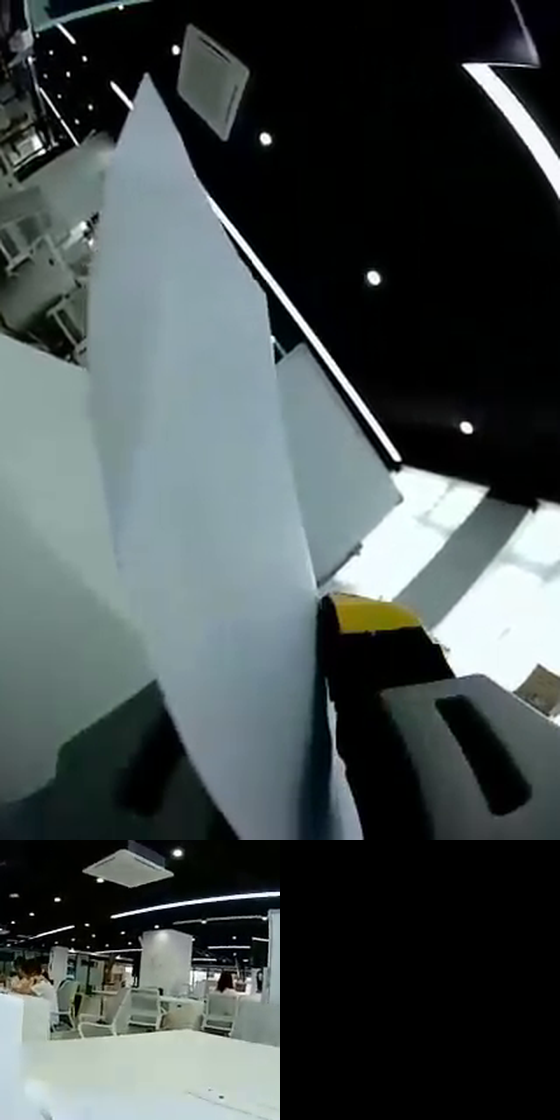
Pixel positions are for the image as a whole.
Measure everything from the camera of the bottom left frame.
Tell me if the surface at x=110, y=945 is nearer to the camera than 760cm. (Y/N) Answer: Y
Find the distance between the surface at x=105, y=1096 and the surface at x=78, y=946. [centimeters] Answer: 499cm
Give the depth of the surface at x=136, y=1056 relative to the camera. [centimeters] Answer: 67cm
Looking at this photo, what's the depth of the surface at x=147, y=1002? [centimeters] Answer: 371cm
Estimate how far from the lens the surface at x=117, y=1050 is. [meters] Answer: 0.71m
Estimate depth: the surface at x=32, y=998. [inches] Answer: 82in
